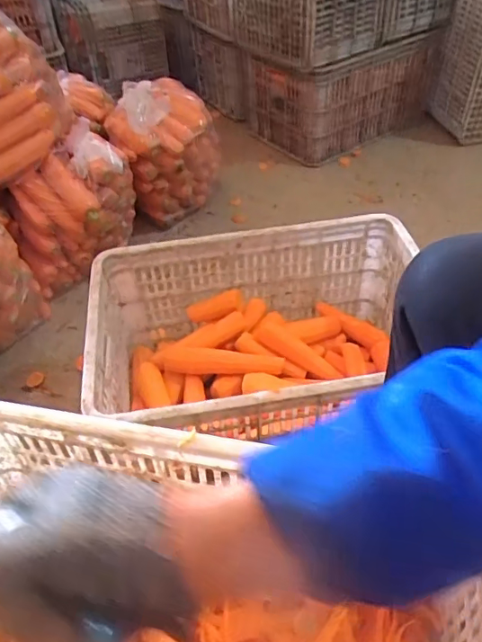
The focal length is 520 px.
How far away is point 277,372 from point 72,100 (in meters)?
0.991

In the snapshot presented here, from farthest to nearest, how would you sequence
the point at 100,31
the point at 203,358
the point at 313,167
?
1. the point at 100,31
2. the point at 313,167
3. the point at 203,358

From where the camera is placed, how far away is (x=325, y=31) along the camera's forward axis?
1.419 meters

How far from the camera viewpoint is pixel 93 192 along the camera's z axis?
44.18 inches

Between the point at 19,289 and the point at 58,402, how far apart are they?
24.8 centimetres

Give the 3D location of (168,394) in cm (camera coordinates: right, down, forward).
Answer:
(-12.7, 12.8, 90.4)

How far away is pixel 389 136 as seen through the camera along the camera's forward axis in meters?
1.704

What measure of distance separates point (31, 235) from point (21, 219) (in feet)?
0.135

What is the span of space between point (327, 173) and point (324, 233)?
2.485 ft

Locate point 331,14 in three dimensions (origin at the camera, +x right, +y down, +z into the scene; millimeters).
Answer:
(246, -833, 1403)

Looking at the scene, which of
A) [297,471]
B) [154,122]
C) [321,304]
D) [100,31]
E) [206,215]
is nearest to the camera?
[297,471]

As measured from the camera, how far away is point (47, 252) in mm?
1183

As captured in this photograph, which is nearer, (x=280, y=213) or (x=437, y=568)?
(x=437, y=568)

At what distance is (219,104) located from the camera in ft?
6.595

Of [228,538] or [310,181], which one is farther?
[310,181]

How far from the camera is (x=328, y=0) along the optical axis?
138.8cm

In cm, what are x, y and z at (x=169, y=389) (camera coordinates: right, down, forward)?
(-12.6, 12.1, 90.6)

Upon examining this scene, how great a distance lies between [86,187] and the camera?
111.2 cm

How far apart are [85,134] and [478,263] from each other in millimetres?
1003

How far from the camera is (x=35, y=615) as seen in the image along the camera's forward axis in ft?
0.805

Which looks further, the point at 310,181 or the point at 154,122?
the point at 310,181

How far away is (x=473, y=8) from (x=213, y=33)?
39.88 inches

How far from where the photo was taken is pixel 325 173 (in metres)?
1.574
